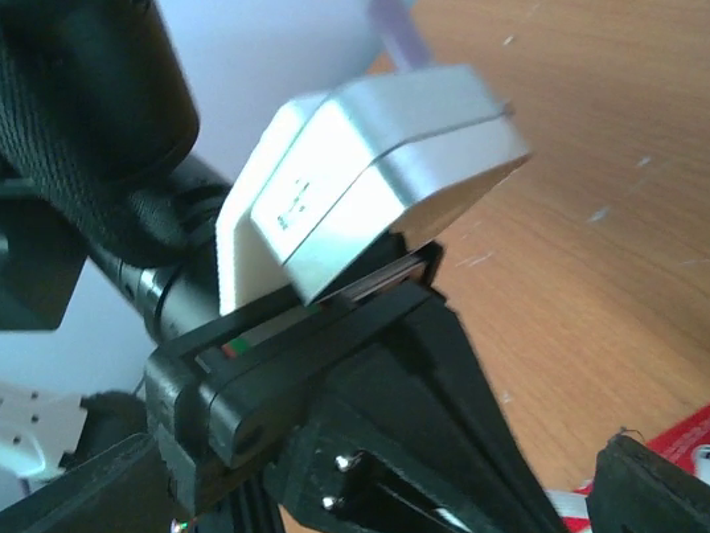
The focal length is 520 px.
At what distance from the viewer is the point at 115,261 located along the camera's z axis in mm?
171

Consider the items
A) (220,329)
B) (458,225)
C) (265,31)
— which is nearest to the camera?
(220,329)

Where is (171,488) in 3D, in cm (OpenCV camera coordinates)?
(-3.4, 4.1, 9.4)

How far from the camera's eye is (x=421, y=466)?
116mm

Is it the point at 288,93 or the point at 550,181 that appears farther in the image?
the point at 288,93

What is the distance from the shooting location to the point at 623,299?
27.0 cm

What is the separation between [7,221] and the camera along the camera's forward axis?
17.1 centimetres

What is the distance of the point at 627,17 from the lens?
0.352 metres

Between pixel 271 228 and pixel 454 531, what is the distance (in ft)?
0.314

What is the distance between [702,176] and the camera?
0.869 ft

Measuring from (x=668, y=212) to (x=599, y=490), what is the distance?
23.3cm

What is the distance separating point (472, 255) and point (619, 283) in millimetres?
113

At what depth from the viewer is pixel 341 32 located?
0.667 metres

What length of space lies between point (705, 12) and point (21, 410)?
543 millimetres

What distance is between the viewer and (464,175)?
0.280ft

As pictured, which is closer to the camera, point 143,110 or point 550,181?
point 143,110

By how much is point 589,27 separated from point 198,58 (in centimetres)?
44.4

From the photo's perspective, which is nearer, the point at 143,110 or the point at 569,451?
the point at 143,110

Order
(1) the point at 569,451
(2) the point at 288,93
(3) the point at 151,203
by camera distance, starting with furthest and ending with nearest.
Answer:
(2) the point at 288,93 > (1) the point at 569,451 > (3) the point at 151,203

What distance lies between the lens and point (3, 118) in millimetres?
127

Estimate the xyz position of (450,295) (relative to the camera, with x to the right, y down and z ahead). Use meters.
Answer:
(0.069, 0.021, 0.372)

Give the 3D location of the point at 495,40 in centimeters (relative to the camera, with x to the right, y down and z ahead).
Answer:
(12.6, -20.3, 46.4)

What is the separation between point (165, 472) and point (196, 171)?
4.33 inches
